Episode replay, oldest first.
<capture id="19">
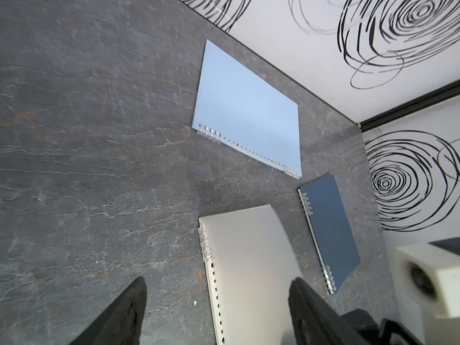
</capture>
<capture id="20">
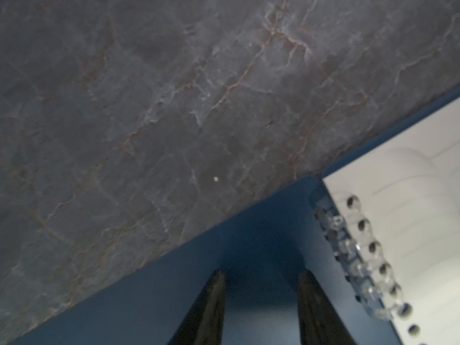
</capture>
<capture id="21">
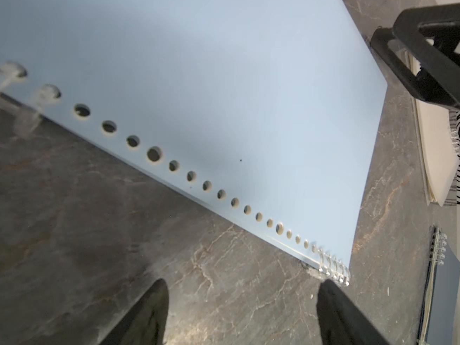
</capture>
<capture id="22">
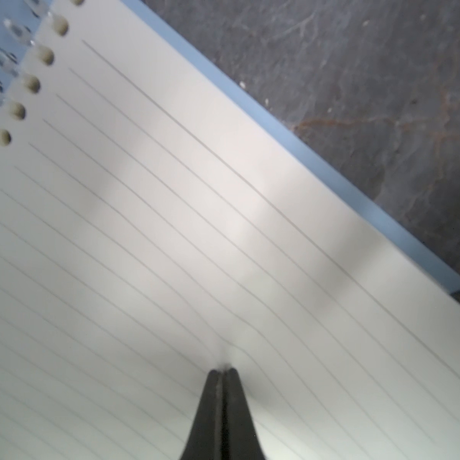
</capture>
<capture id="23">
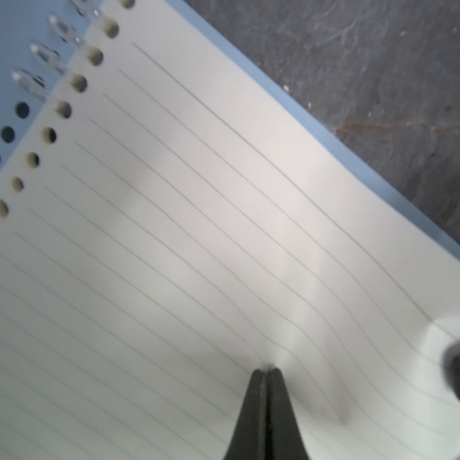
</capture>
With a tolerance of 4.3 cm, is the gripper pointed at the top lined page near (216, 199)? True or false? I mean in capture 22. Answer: false
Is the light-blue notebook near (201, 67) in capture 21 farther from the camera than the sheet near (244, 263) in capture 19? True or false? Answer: false
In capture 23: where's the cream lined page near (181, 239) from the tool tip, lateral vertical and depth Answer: left: 3.0 cm, up: 4.6 cm and forward: 1.6 cm
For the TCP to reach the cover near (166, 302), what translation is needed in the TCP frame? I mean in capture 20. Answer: left: 4.0 cm, down: 1.1 cm and back: 0.3 cm
